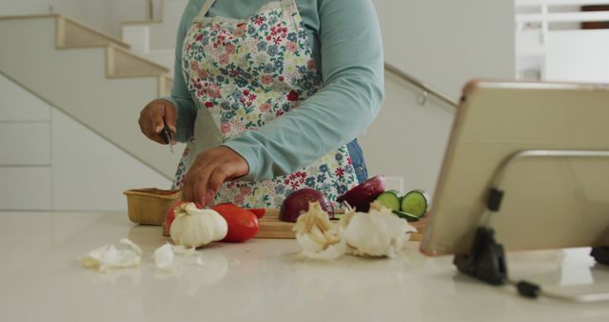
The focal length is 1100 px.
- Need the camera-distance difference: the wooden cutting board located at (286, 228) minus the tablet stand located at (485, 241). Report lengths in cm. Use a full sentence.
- Behind the tablet stand located at (485, 241), at a greater camera distance, sits the wooden cutting board located at (286, 228), by 30.9 cm.
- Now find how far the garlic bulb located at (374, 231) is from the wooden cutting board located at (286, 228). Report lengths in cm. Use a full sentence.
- The Euclidean distance from the wooden cutting board located at (286, 228) to the garlic bulb located at (374, 231) measures 21.7 cm.
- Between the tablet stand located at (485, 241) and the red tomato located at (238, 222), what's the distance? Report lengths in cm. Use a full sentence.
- The tablet stand located at (485, 241) and the red tomato located at (238, 222) are 33.8 cm apart.
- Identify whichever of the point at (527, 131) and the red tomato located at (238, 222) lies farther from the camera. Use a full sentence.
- Comparing the red tomato located at (238, 222) and the point at (527, 131), the more distant object is the red tomato located at (238, 222).
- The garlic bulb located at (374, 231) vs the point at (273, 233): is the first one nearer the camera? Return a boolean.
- True
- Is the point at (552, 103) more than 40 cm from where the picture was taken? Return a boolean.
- True
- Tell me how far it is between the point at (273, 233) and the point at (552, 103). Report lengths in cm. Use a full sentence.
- The real-world distance between the point at (273, 233) and the point at (552, 103) is approximately 43.8 cm.
